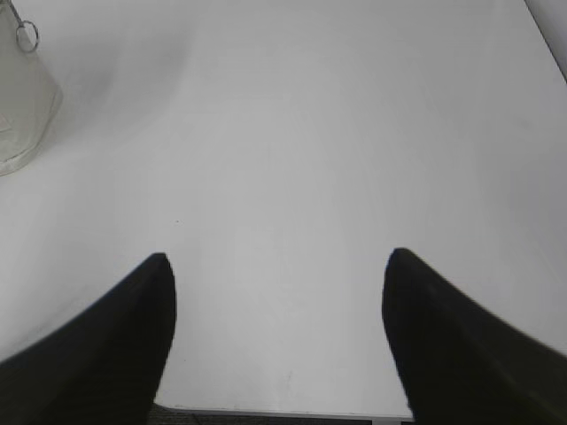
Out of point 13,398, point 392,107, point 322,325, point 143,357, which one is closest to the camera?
point 13,398

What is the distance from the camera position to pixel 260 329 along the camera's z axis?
1.080ft

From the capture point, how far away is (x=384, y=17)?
0.55 metres

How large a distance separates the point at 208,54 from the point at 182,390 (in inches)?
14.20

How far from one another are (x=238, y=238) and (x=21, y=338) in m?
0.18

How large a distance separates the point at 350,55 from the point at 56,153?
33.2 centimetres

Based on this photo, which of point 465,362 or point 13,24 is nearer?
point 465,362

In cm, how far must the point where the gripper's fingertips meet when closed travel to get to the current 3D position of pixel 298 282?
23.4

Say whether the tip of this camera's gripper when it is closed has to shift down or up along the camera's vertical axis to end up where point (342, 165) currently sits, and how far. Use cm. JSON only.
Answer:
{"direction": "up", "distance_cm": 5.5}

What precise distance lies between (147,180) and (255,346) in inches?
7.27

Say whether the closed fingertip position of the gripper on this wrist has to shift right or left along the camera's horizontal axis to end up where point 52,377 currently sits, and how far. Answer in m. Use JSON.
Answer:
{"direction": "left", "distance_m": 0.034}

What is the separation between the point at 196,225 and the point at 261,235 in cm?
5.8

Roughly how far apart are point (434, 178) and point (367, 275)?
0.12 meters

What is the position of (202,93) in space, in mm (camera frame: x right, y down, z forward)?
(-89, -111, 469)

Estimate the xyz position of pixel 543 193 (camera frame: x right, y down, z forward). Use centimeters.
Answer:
(23.4, -0.3, 39.8)

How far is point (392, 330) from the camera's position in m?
0.11

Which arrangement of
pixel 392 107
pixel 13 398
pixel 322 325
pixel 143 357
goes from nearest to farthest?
pixel 13 398 → pixel 143 357 → pixel 322 325 → pixel 392 107

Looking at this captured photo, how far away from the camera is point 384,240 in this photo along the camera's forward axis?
371mm

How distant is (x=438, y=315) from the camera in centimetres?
8.6

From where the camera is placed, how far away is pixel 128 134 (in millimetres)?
437

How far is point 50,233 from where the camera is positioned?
0.37m

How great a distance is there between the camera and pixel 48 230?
375mm

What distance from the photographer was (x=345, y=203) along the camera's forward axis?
392 mm

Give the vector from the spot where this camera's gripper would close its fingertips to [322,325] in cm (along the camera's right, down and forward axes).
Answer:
(2.9, 7.3, 21.0)

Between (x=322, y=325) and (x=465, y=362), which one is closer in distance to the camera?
(x=465, y=362)

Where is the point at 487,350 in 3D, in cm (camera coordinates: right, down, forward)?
(3.4, 2.6, 7.3)

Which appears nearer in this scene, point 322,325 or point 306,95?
point 322,325
